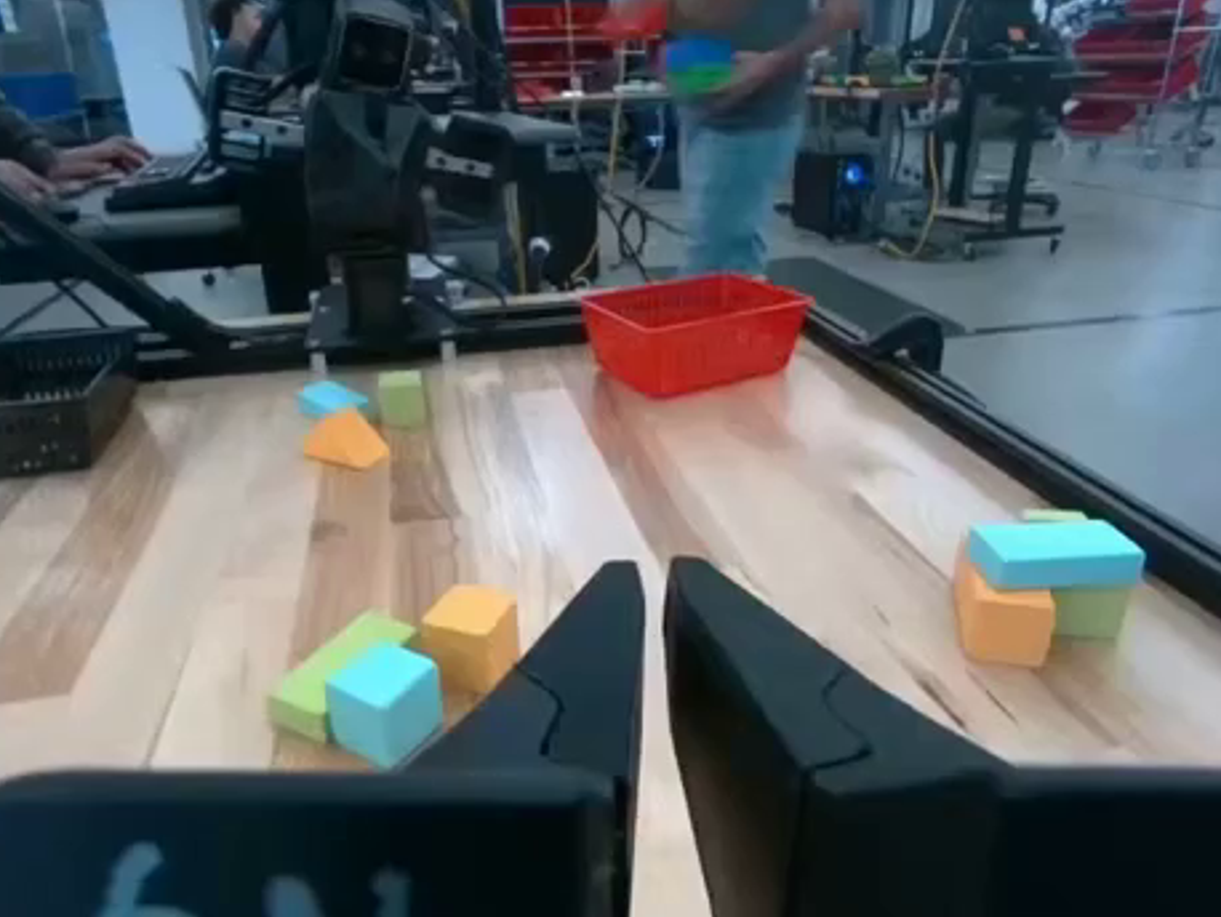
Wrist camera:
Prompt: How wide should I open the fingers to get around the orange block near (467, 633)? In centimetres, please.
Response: ~4.0 cm.

